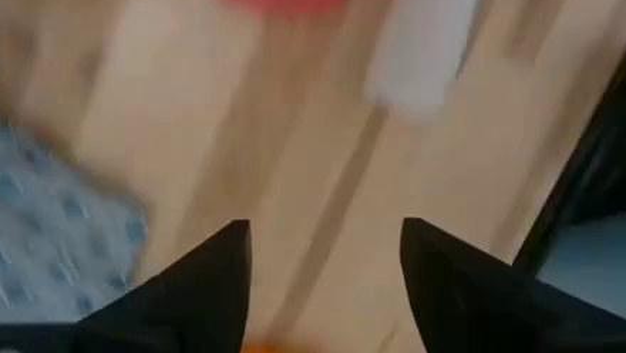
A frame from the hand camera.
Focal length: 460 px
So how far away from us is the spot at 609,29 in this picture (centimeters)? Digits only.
30.9
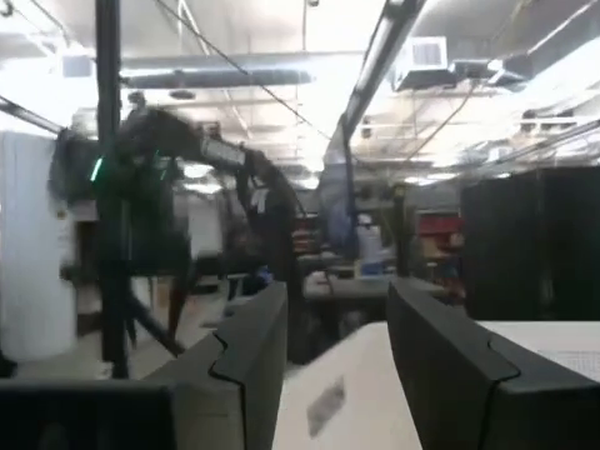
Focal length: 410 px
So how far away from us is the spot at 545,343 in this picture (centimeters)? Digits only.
39.0
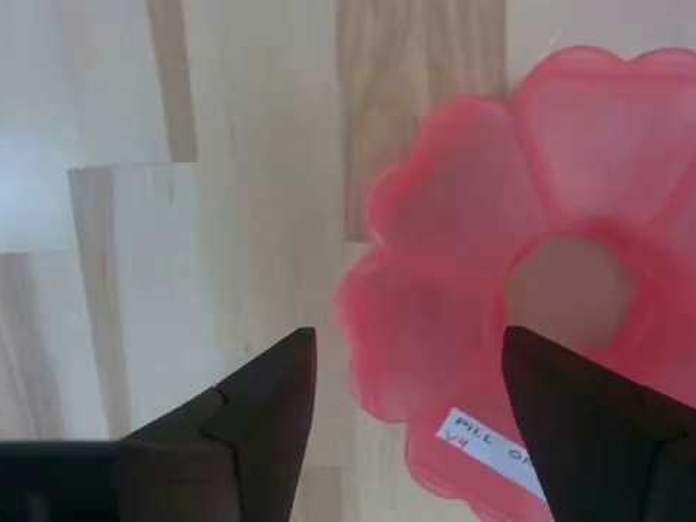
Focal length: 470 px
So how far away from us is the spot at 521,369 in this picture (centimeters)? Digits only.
9.2
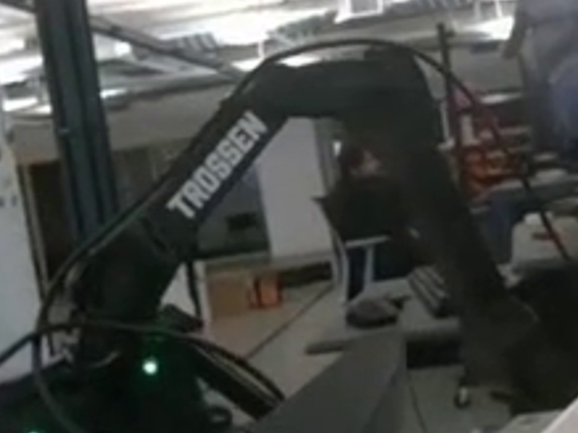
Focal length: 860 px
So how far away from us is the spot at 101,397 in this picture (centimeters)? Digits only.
59.7
